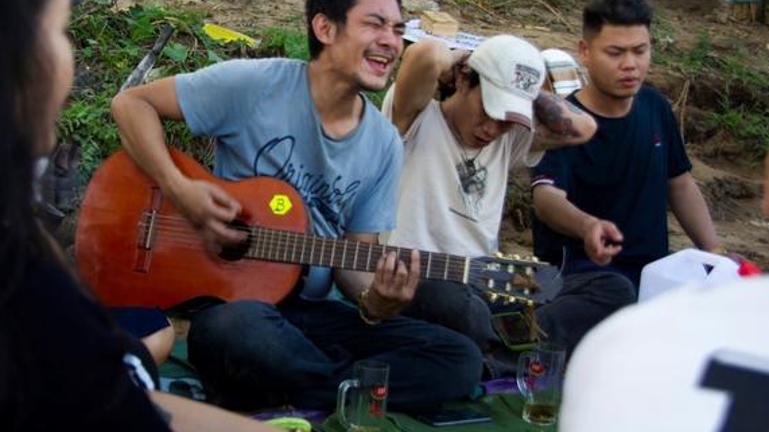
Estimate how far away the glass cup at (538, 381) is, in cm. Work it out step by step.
Endpoints: (543, 346), (533, 424)
Actual size ≈ 24.7 cm
Size in pixels = √((543 - 533)² + (424 - 346)²) = 79 px
Focal length ≈ 1110 px
Distance = focal length · actual size / size in pixels = 1110 · 24.7 / 79 = 347.1 cm
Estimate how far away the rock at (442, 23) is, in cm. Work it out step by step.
Endpoints: (420, 22), (459, 25)
Actual size ≈ 23.5 cm
Size in pixels = √((459 - 420)² + (25 - 22)²) = 39 px
Distance = focal length · actual size / size in pixels = 1110 · 23.5 / 39 = 668.8 cm
